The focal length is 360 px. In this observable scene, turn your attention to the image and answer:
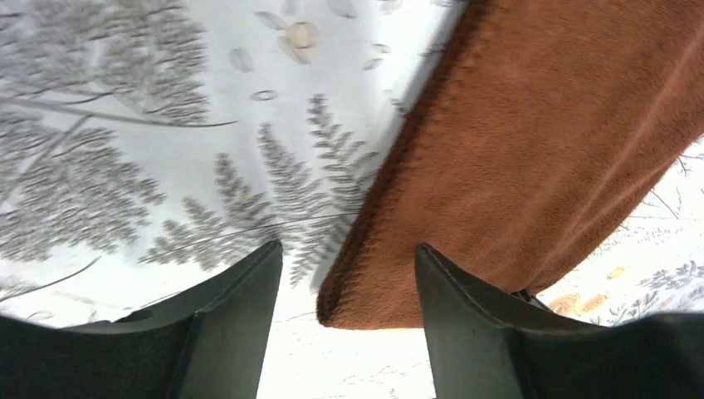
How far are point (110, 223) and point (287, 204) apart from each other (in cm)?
6.1

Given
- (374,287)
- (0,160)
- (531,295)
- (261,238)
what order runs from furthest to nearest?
(531,295), (374,287), (261,238), (0,160)

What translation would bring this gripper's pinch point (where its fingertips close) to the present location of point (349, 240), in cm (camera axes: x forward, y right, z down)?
(0.9, 0.1, -0.3)

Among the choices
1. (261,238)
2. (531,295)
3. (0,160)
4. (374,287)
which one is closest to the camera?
(0,160)

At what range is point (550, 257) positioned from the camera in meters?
0.206

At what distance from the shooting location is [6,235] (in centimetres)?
11.2

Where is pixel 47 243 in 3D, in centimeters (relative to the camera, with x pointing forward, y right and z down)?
(11.8, -10.2, 1.4)

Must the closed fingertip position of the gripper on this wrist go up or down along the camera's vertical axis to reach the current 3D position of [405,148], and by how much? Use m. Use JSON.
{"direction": "up", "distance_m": 0.040}

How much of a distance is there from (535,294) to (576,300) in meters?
0.066

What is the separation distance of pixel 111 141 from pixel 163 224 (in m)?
0.034

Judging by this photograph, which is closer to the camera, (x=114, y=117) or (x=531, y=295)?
(x=114, y=117)

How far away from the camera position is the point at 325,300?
0.577 ft

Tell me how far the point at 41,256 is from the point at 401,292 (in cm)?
14.7

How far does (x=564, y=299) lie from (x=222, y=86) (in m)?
0.276

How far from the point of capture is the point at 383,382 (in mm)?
255

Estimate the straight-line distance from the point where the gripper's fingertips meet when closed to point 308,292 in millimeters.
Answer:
38

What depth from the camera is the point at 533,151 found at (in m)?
0.155

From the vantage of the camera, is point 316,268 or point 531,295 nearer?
point 316,268

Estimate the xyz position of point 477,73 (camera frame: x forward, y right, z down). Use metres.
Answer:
(0.124, 0.043, -0.045)

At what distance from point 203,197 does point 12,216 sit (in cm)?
5.6

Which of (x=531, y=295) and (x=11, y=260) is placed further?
(x=531, y=295)

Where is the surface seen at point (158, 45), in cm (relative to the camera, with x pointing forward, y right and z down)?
(9.5, -5.2, -4.2)

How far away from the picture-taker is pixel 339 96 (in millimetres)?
120

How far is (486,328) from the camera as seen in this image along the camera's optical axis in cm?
6.9

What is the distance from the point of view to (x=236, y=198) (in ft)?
0.427

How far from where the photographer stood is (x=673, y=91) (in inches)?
6.28

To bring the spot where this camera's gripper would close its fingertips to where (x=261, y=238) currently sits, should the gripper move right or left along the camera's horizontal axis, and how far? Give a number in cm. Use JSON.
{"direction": "left", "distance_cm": 3.5}
